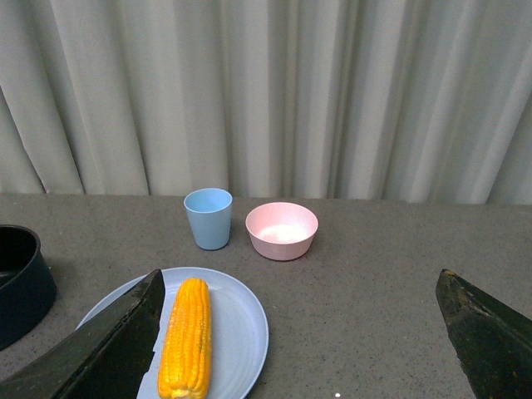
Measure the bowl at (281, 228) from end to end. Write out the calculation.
Physical size ≈ 11.1 cm
Opposite edges: (248, 231), (315, 231)
Size in pixels = 315 - 248 = 67 px
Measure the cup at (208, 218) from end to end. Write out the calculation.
Physical size ≈ 10.5 cm
Opposite edges: (208, 188), (208, 249)
Size in pixels = 249 - 188 = 61 px
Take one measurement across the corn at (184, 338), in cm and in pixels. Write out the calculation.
Physical size ≈ 4.8 cm
Opposite edges: (165, 337), (210, 340)
Size in pixels = √((210 - 165)² + (340 - 337)²) = 45 px
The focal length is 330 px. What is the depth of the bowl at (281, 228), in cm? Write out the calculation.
Depth = focal length × physical size / size in pixels = 330 × 11.1 / 67 = 54.7 cm
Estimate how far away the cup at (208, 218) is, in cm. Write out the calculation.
Depth = focal length × physical size / size in pixels = 330 × 10.5 / 61 = 56.8 cm
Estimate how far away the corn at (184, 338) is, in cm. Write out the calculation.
Depth = focal length × physical size / size in pixels = 330 × 4.8 / 45 = 35.2 cm
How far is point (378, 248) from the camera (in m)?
0.557
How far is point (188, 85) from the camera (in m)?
0.588
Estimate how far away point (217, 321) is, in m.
0.417
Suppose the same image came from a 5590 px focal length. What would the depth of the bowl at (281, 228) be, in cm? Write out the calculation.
Depth = focal length × physical size / size in pixels = 5590 × 11.1 / 67 = 926.1 cm
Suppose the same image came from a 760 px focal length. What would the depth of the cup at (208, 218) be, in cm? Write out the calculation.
Depth = focal length × physical size / size in pixels = 760 × 10.5 / 61 = 130.8 cm
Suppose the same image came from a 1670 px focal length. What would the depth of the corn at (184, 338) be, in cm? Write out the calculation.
Depth = focal length × physical size / size in pixels = 1670 × 4.8 / 45 = 178.1 cm
